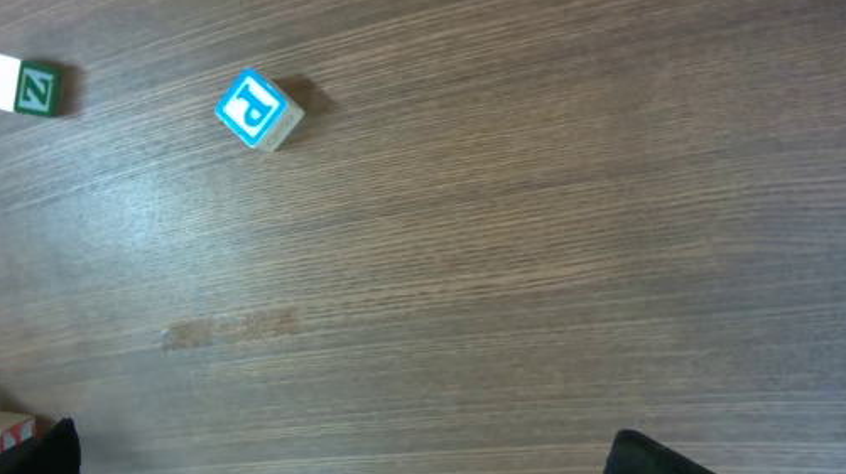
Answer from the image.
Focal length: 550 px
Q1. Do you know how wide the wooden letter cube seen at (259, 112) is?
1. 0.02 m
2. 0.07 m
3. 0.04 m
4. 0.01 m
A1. 3.

